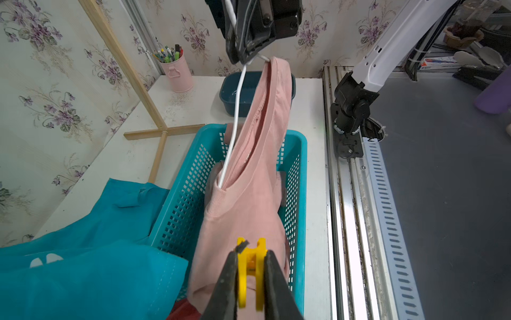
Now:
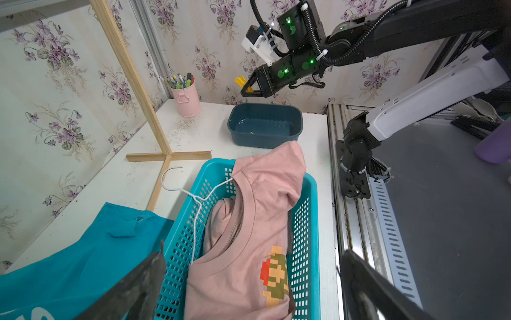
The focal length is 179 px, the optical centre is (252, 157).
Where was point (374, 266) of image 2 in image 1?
[364, 218]
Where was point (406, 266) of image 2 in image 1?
[394, 216]
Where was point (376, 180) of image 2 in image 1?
[370, 139]
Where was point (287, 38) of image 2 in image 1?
moved
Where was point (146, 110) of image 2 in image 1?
[135, 85]
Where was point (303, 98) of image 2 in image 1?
[297, 63]
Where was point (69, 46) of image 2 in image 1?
[49, 24]
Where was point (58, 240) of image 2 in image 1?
[71, 214]
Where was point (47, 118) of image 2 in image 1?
[41, 101]
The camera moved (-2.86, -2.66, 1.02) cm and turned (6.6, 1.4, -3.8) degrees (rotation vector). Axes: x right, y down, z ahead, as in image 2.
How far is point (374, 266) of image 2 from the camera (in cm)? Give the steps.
Same point in image 1: (364, 218)
Lens distortion: small, but non-square pixels can throw off triangulation
Estimated depth ~ 37.4 cm
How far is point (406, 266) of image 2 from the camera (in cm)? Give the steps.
Same point in image 1: (394, 216)
Lens distortion: small, but non-square pixels can throw off triangulation
Estimated depth ~ 37.1 cm
